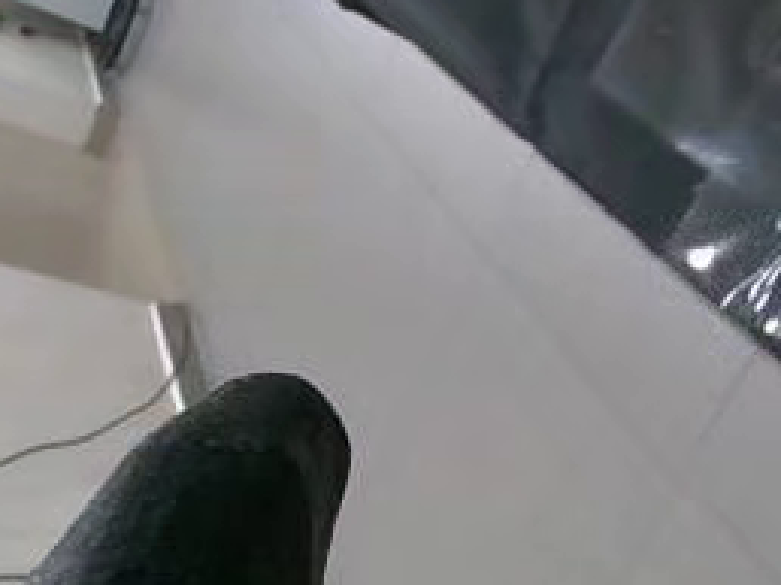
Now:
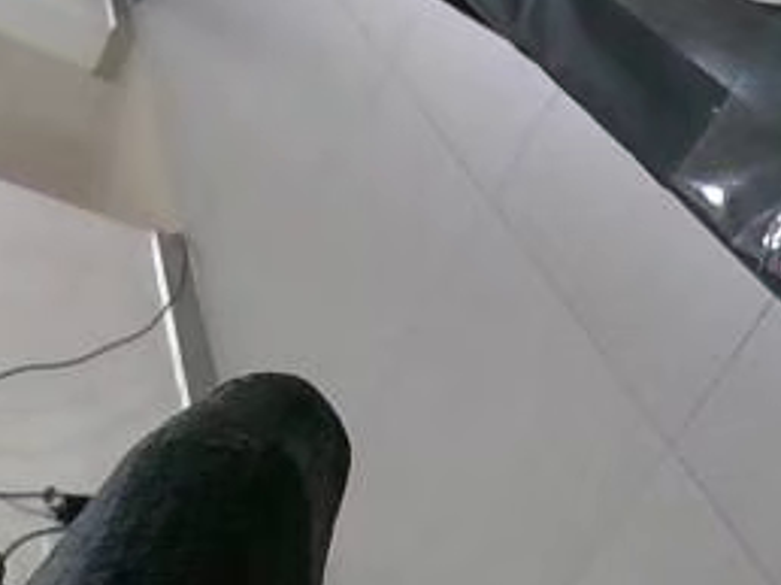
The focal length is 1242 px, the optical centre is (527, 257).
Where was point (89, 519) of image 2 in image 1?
on the gripper
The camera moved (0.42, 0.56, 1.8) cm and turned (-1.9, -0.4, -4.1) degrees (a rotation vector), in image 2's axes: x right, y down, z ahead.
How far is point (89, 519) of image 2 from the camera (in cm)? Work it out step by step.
Same point in image 1: it moves with the camera, so can't triangulate
Estimated depth: about 7.7 cm
